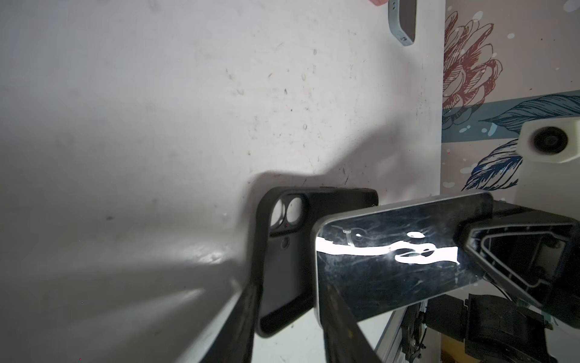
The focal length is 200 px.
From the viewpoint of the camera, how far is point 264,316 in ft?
0.368

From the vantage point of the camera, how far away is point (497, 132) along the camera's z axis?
493 millimetres

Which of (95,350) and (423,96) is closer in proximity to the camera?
(95,350)

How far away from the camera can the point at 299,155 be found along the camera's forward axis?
0.414ft

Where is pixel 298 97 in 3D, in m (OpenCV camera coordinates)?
(0.006, -0.044, 0.122)

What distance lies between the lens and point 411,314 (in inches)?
13.30

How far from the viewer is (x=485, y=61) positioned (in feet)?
1.598

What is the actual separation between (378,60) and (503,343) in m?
0.395

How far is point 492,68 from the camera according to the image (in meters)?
0.481

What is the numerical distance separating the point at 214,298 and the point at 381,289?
0.345 feet

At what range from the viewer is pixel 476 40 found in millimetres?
491

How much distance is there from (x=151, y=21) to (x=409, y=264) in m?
0.180

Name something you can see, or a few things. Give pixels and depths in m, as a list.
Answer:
- phone (386,261): 0.133 m

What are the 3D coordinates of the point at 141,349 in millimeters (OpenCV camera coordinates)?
(-53, 58, 73)

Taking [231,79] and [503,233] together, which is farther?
[503,233]

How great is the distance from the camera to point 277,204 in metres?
0.115

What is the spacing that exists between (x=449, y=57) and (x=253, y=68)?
0.663 metres

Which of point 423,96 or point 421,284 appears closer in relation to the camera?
point 421,284
